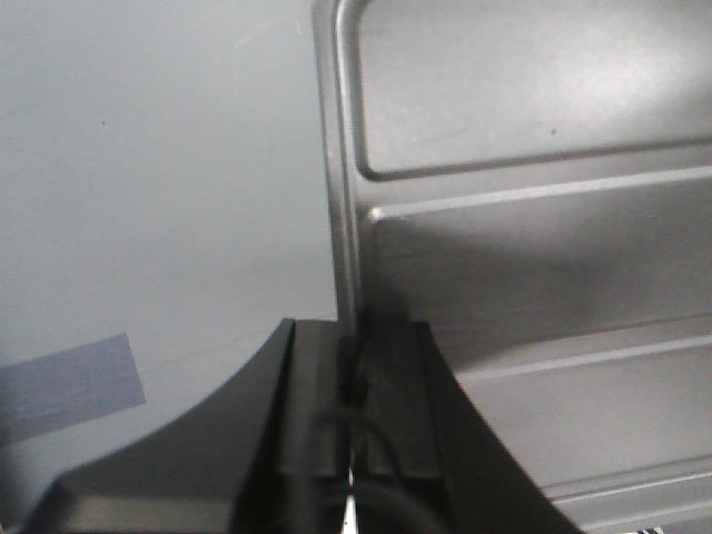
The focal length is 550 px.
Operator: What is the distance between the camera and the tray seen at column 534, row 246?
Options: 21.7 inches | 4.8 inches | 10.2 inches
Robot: 4.8 inches
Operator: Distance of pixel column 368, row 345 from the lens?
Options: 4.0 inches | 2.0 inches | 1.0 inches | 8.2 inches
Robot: 4.0 inches
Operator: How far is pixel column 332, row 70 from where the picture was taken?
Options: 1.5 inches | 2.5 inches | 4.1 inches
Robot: 4.1 inches
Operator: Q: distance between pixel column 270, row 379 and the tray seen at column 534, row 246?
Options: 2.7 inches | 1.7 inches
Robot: 2.7 inches
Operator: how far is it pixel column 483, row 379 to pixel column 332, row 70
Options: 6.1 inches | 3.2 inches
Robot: 3.2 inches
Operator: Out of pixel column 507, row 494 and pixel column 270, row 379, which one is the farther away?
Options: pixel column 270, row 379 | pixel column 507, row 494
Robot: pixel column 270, row 379
